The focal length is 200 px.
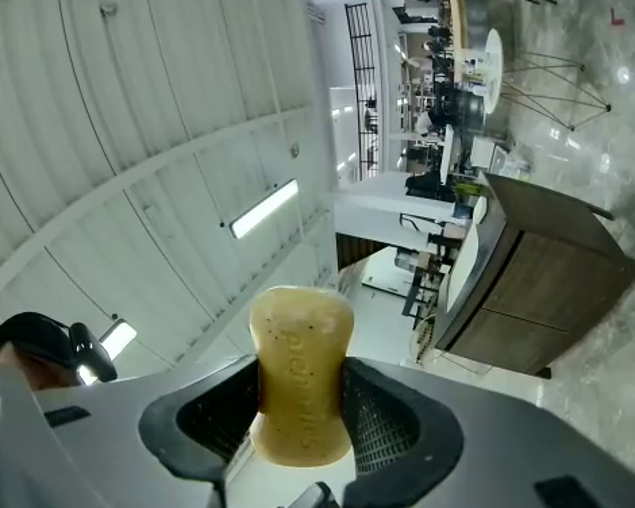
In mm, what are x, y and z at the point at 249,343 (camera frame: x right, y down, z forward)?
(-1054, 1417, 2929)

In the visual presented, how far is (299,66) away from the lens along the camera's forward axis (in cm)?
227.7

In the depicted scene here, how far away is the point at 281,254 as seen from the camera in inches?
121.05

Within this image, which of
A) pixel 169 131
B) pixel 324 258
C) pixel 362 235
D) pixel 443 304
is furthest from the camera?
pixel 324 258

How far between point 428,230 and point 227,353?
388.6 cm

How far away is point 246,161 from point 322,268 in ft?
10.190

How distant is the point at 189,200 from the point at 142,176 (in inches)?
21.03

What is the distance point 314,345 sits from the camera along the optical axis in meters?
0.080

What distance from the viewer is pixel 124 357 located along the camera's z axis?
125.9 cm

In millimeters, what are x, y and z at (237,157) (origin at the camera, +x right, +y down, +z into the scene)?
(-851, -1048, 1976)

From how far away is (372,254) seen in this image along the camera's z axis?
529.2 centimetres

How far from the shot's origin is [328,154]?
3.196 m

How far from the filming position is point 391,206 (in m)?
3.139

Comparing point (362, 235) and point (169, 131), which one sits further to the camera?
point (362, 235)

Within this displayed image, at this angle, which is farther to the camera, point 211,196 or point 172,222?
point 211,196

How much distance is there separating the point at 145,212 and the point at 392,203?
316.1 cm

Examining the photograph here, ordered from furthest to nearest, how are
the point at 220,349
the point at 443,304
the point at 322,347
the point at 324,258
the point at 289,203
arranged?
the point at 324,258
the point at 289,203
the point at 220,349
the point at 443,304
the point at 322,347

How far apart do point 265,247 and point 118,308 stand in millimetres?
1910

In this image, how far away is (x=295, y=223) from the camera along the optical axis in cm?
334.6

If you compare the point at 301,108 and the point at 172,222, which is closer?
the point at 172,222

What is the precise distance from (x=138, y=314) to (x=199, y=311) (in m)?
0.686

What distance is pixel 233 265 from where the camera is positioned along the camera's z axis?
7.595 feet

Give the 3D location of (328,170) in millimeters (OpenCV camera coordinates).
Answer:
(207, -1408, 3329)
